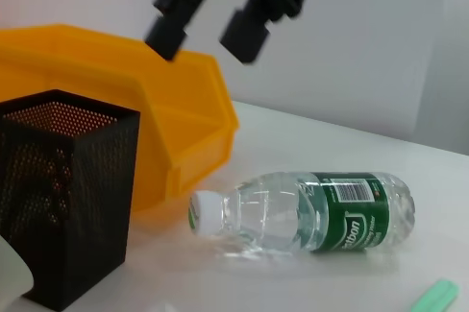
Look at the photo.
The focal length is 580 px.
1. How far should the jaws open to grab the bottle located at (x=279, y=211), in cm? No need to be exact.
Just about 6cm.
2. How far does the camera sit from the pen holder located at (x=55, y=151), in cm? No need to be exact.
Close to 33cm.
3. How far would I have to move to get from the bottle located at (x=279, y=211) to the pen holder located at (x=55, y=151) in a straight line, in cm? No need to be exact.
roughly 18cm
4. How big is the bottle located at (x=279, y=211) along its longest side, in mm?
Around 182mm, longest side.
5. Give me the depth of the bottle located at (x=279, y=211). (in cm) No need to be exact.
That's 43cm.
